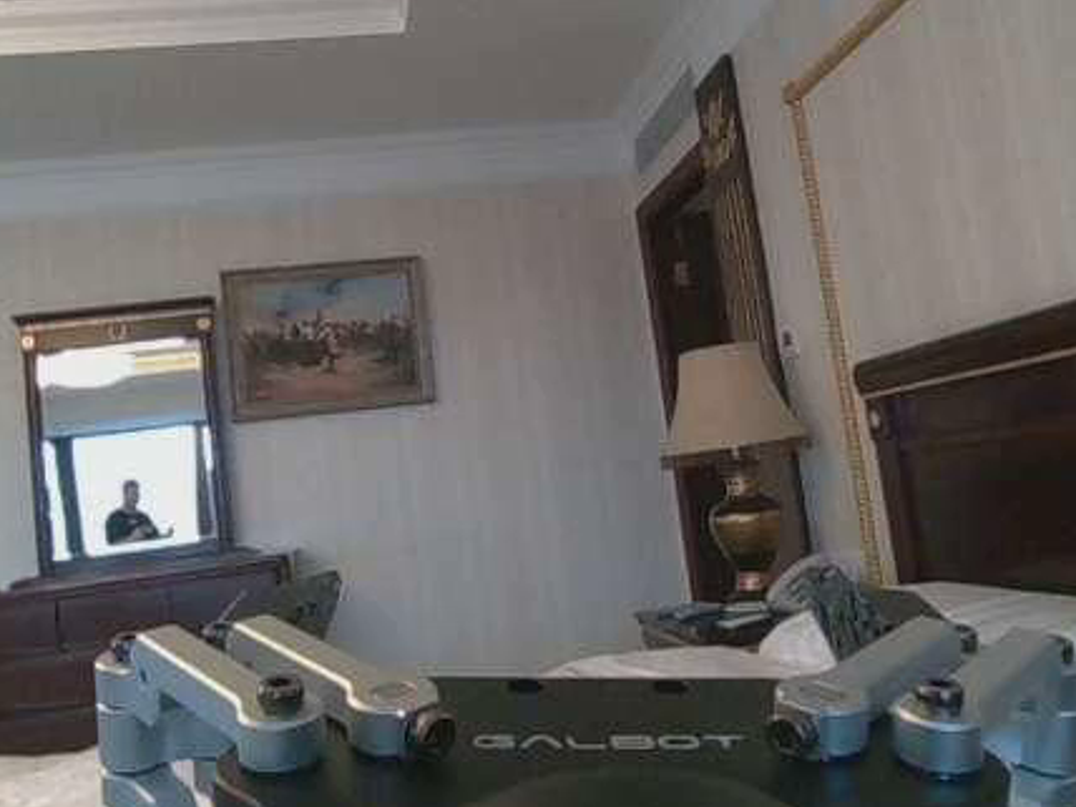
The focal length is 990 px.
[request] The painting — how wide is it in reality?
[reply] approximately 0.77 meters
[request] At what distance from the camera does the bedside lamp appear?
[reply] approximately 2.68 meters
